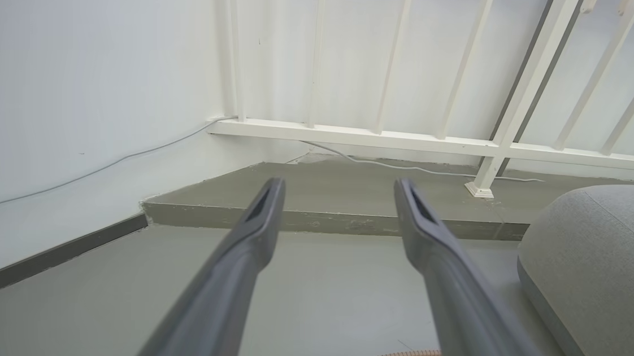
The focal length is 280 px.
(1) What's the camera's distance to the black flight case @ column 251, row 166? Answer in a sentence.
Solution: No black flight case in view, so I can't say.
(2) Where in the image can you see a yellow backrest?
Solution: I can't see the yellow backrest here.
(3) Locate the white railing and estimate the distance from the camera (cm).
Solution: column 363, row 139, 77.5 cm
